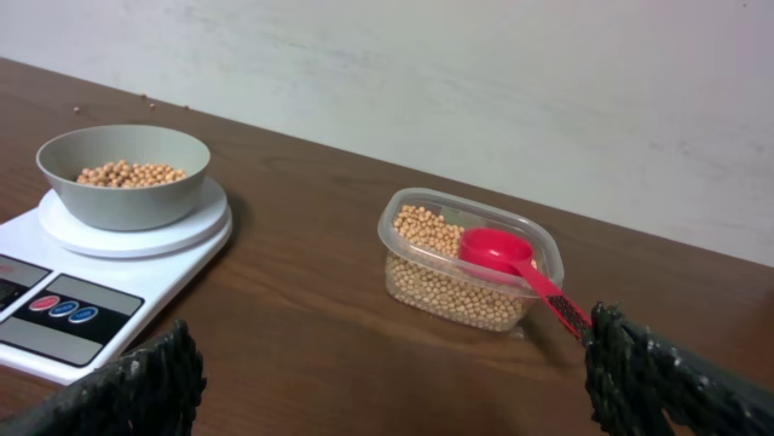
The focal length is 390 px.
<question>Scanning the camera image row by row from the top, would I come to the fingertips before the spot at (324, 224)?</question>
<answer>no</answer>
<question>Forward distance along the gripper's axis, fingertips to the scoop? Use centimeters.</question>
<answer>24.0</answer>
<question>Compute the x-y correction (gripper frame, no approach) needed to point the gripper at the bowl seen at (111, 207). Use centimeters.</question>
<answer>19.5 to the left and 3.9 down</answer>
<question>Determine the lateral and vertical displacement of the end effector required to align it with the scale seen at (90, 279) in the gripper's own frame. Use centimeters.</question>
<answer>21.1 to the left and 8.5 down</answer>
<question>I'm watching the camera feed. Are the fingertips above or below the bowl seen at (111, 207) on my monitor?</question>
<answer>below</answer>
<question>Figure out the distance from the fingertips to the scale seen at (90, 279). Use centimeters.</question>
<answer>27.9</answer>
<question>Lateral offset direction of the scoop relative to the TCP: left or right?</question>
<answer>right</answer>
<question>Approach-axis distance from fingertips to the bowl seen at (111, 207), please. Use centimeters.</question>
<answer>18.2</answer>
